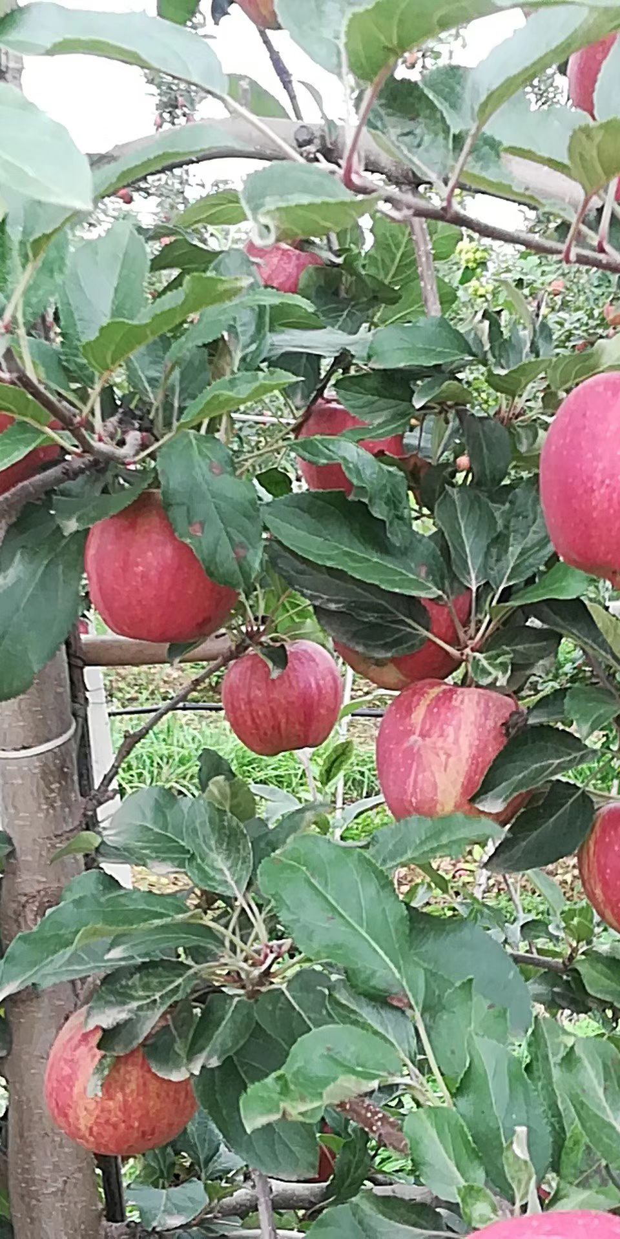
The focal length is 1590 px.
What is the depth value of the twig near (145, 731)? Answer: 92.3 centimetres
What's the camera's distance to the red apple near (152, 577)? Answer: 76.4 centimetres
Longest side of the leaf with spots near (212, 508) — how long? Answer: 7.5 centimetres
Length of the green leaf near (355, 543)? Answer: 9.4 centimetres
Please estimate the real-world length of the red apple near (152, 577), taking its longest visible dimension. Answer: 7.6 centimetres
